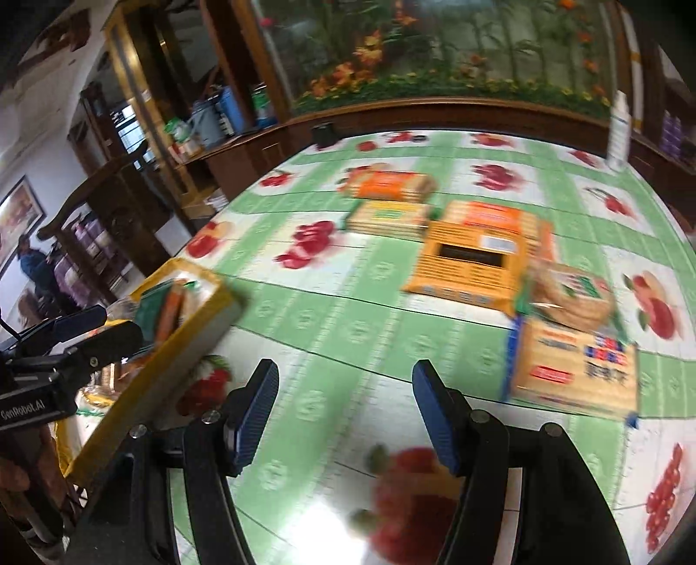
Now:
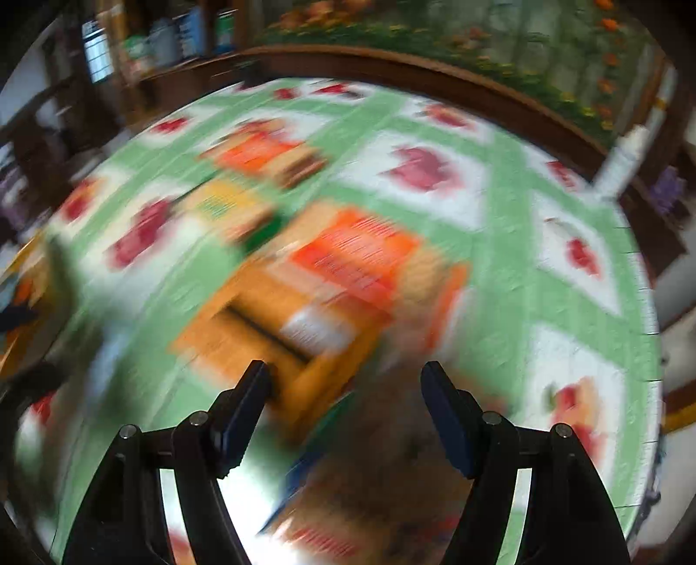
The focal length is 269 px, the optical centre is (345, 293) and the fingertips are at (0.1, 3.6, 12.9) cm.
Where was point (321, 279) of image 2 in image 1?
[481, 231]
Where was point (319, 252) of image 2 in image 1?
[472, 220]
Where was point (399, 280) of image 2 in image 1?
[520, 228]
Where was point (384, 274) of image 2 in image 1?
[511, 227]
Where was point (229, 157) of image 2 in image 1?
[367, 187]
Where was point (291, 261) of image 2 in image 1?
[461, 224]
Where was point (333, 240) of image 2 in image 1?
[475, 214]
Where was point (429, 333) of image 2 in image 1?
[547, 253]
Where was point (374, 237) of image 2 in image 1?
[495, 211]
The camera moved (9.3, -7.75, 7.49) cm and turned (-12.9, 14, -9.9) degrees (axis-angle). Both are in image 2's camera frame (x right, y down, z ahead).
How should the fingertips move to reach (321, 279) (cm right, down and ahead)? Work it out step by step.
Same point in image 1: (481, 231)
Lens distortion: too large to triangulate
Depth: about 14.5 cm
Right of the camera = (x - centre x) * depth / focal length = (321 - 345) * 14.5 / 269 = -1.3 cm
Down from the camera = (y - centre y) * depth / focal length = (279 - 293) * 14.5 / 269 = -0.8 cm
Offset = (right, down, depth) - fingertips = (-1.3, -0.8, 14.5) - (0.1, 3.6, 12.9) = (-1.4, -4.4, 1.6) cm
Would the fingertips close on that exact spot? no
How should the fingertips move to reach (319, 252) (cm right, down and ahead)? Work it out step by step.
Same point in image 1: (472, 220)
Lens distortion: too large to triangulate
Depth: about 15.4 cm
Right of the camera = (x - centre x) * depth / focal length = (319 - 345) * 15.4 / 269 = -1.5 cm
Down from the camera = (y - centre y) * depth / focal length = (252 - 293) * 15.4 / 269 = -2.3 cm
Offset = (right, down, depth) - fingertips = (-1.5, -2.3, 15.4) - (0.1, 3.6, 12.9) = (-1.6, -5.9, 2.5) cm
Would the fingertips close on that exact spot? no
